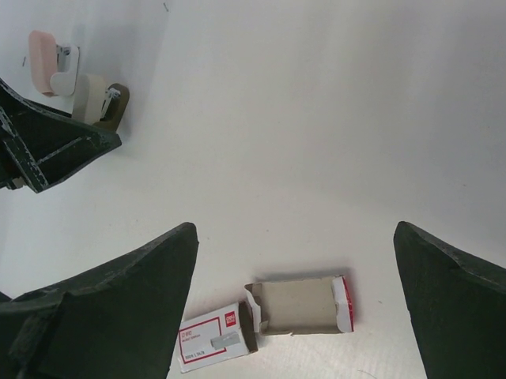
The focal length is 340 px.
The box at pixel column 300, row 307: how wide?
Around 3.8 cm across.
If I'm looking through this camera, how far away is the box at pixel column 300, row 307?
About 25.0 cm.
